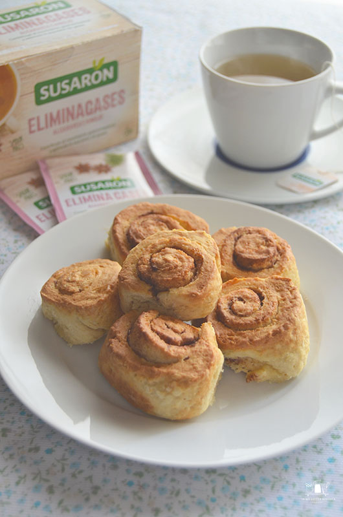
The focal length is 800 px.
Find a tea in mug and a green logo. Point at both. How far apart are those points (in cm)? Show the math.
Tea in mug: at (265, 68), depth: about 53.8 cm
Green logo: at (76, 82), depth: about 51.2 cm
Gap in the image plane: about 12.6 cm
Depth gap = 53.8 - 51.2 = 2.6 cm
Distance = sqrt(gap in the image plane^2 + depth gap^2) = sqrt(12.6^2 + 2.6^2) = 12.9 cm
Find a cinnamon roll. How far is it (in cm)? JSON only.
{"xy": [162, 364], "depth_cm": 38.8}
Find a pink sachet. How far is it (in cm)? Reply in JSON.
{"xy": [95, 181], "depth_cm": 52.8}
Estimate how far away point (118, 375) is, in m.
0.40
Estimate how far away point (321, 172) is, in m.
0.54
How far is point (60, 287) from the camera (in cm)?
42.6
